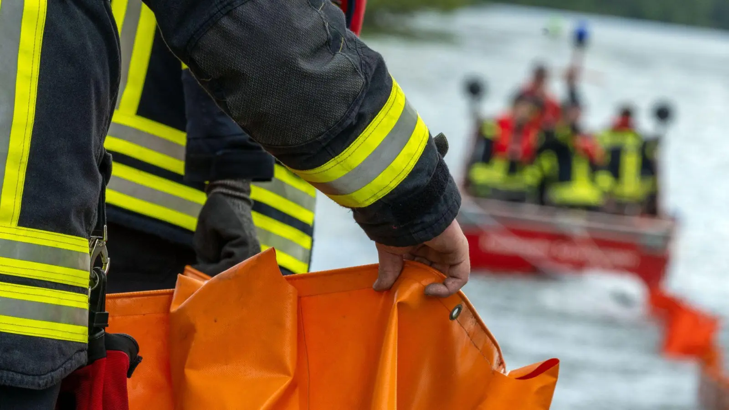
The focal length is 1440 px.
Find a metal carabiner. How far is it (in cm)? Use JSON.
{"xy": [97, 253], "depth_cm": 208.2}
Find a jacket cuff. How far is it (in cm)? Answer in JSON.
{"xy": [418, 212], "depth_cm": 217.9}
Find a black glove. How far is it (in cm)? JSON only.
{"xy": [225, 227], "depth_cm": 260.6}
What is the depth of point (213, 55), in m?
2.028
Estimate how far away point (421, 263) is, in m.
2.400
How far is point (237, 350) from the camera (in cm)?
233.5
